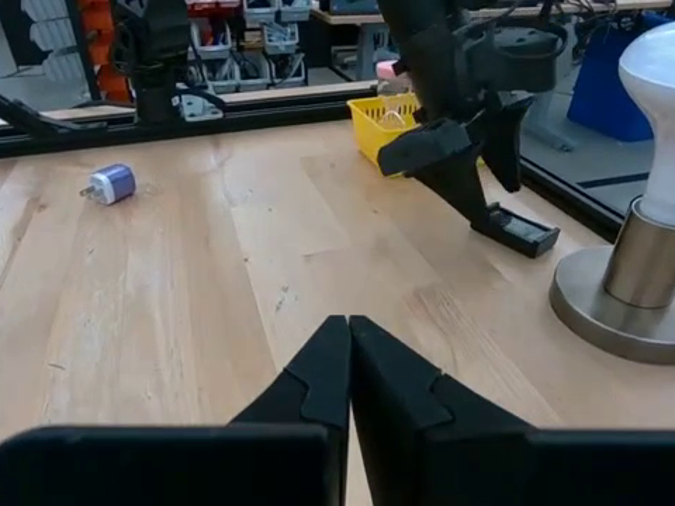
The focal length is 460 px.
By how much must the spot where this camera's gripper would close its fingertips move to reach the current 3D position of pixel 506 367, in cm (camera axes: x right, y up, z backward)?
(10.0, -5.0, -17.4)

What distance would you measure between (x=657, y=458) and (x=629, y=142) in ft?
10.88

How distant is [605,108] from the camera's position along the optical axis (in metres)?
2.85

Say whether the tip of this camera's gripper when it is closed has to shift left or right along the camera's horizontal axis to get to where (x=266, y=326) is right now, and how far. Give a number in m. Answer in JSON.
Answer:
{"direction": "left", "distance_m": 0.050}

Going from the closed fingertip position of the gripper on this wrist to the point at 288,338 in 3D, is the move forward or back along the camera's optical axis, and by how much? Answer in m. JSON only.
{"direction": "forward", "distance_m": 0.188}

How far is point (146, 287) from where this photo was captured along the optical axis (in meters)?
0.34

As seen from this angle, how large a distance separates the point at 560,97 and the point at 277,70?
2.11m

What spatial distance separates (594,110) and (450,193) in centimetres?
306.3

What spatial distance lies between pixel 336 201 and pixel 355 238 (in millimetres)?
69

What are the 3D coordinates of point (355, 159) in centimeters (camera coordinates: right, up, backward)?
(1.9, 11.0, -54.1)

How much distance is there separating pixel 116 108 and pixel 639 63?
0.61 m

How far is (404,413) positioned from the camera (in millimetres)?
64

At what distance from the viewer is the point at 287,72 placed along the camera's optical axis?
215.4 cm

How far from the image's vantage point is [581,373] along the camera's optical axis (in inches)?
11.08

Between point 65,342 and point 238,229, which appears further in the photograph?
point 238,229

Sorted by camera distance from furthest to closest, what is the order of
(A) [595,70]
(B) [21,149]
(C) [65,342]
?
1. (A) [595,70]
2. (B) [21,149]
3. (C) [65,342]

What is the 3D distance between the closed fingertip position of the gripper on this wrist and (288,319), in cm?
20.7

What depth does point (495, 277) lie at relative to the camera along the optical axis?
35.8 cm

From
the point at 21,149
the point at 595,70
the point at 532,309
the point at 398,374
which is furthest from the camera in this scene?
the point at 595,70

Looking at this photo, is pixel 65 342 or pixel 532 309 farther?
pixel 532 309

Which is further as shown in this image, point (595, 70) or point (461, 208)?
point (595, 70)

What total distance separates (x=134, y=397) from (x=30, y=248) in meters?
0.21

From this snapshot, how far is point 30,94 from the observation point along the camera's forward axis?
3.03 m

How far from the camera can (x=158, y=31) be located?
50.5cm

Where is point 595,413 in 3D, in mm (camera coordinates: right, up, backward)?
(140, -88, -258)

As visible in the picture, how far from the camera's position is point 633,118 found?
2719 millimetres

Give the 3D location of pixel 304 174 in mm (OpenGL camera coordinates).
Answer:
(-38, 86, -503)
